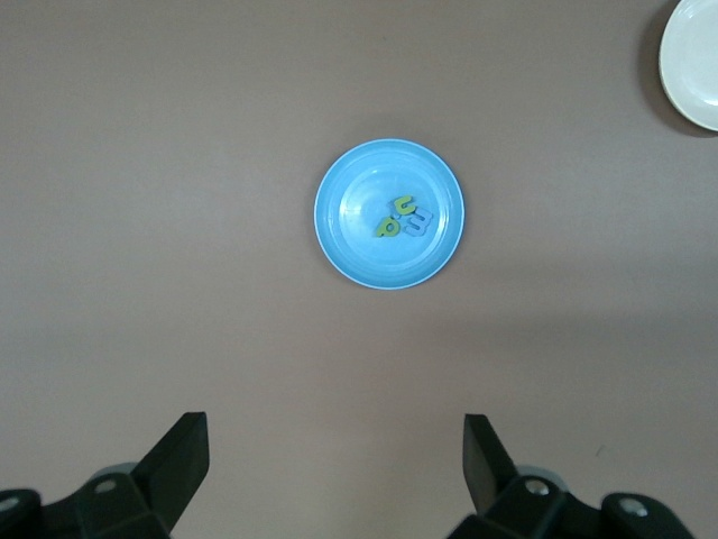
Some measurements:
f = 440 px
what is distance of the blue plate at column 349, row 248 to the camera
603 millimeters.
Depth to the surface at column 563, row 165, please.
589 millimeters.
For this image, determine the depth of the surface at column 123, row 154.
609 millimeters.
Estimate the camera's range to the surface at column 319, row 316.
623 millimeters.
Is the surface at column 189, row 441 at a shallower depth than the surface at column 147, row 361?
Yes.
From the camera, how far is the surface at column 33, row 167?
616 millimeters.
does the surface at column 436, row 309 exceed 200 millimeters in distance from the camera
Yes.
